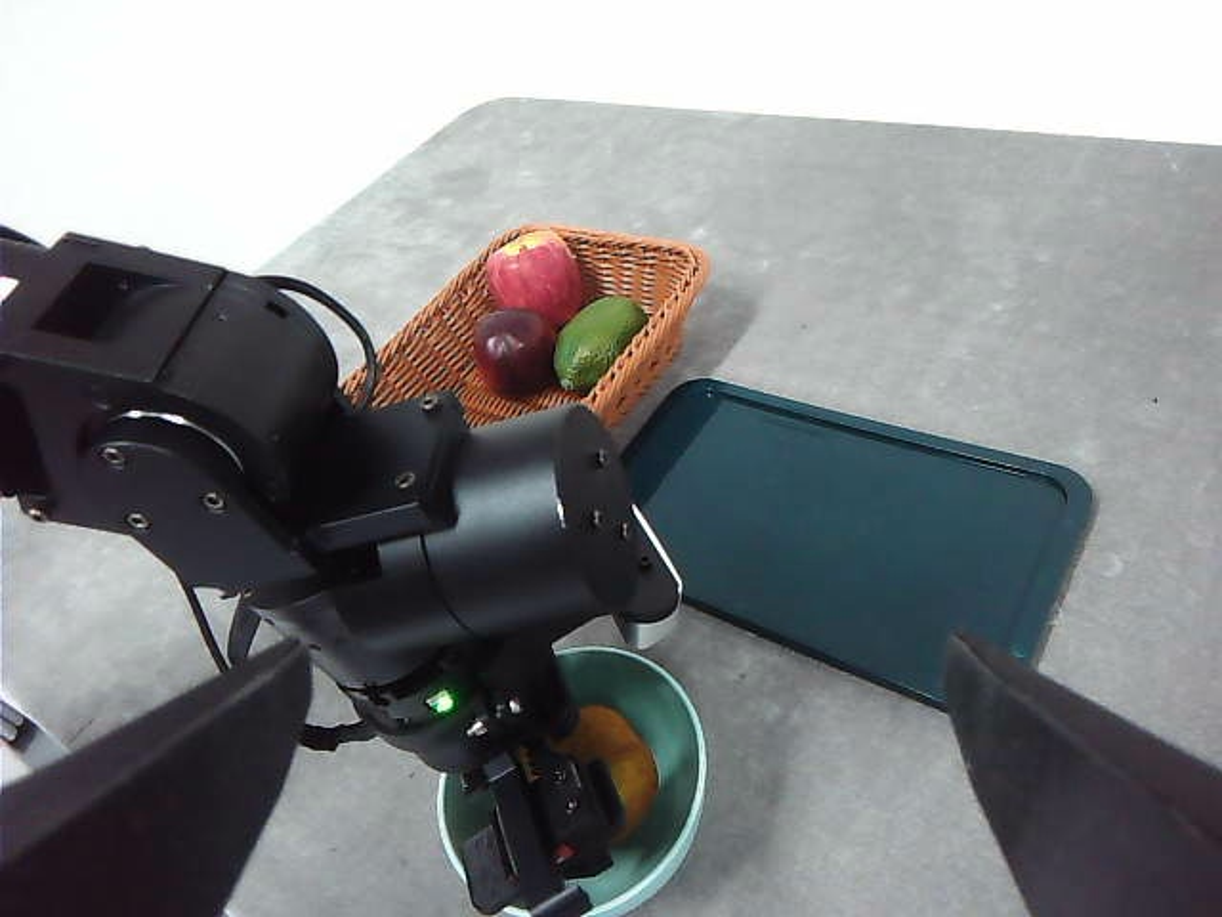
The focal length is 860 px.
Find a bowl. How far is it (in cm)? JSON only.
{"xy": [682, 736], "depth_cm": 38.9}
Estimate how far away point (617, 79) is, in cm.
94.1
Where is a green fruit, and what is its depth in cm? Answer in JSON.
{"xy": [598, 339], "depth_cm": 57.9}
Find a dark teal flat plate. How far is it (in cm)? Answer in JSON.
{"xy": [860, 543], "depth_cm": 48.3}
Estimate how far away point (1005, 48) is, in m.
0.713
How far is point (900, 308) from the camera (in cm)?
61.9
